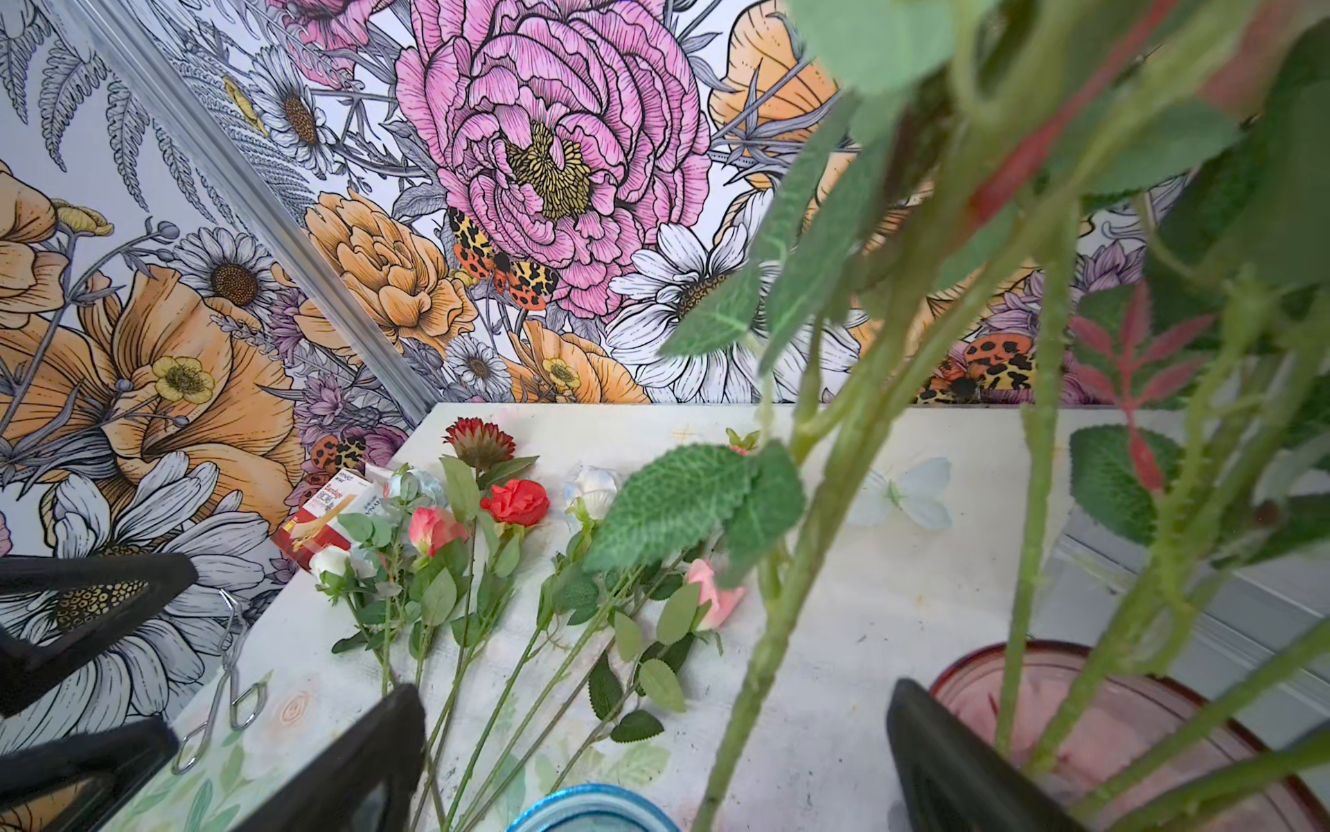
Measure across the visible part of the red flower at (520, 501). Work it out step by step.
Real span ≈ 6.7 cm
Opposite edges: (493, 497), (549, 507)
Apparent span = √((549 - 493)² + (507 - 497)²) = 57 px
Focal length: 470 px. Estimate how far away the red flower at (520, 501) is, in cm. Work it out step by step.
Depth = focal length · real span / apparent span = 470 · 6.7 / 57 = 55.2 cm
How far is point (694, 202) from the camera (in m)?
0.48
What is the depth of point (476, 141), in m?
0.51
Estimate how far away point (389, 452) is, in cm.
84.7
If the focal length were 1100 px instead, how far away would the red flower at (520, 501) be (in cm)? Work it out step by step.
Depth = focal length · real span / apparent span = 1100 · 6.7 / 57 = 129.3 cm
